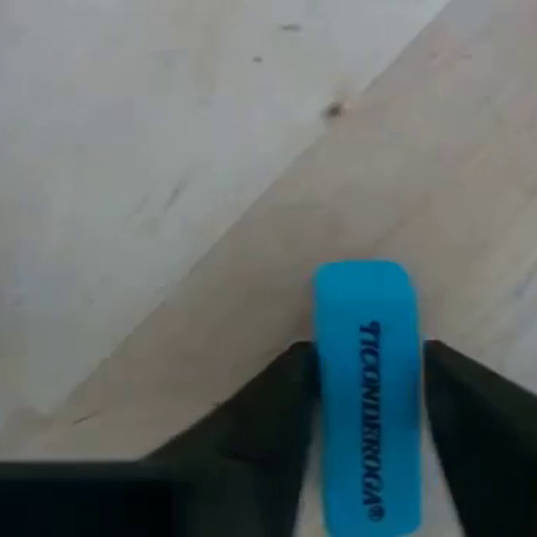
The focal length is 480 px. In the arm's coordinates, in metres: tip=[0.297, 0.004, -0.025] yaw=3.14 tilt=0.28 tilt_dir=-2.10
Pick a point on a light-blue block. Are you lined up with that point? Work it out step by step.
Light-blue block: at (363, 402)
Spot straight below the gripper: (363, 358)
Offset right in the picture ~ -0.005 m
Offset up in the picture ~ -0.003 m
Picture right, in the arm's axes = (cos(yaw), sin(yaw)) = (cos(3.14), sin(3.14)) = (-1.000, 0.002)
Picture up, in the arm's axes = (-sin(yaw), cos(yaw)) = (-0.002, -1.000)
Move = offset right * picture right + offset up * picture up = -0.005 * (-1.000, 0.002) + (-0.003) * (-0.002, -1.000) = (0.005, 0.003) m
New position = tip + move = (0.297, 0.004) + (0.005, 0.003) = (0.302, 0.007) m
Distance to move = sqrt(0.005**2 + 0.003**2) = 0.006 m
Lined up (within 0.02 m)? 0.006 < 0.02, so yes
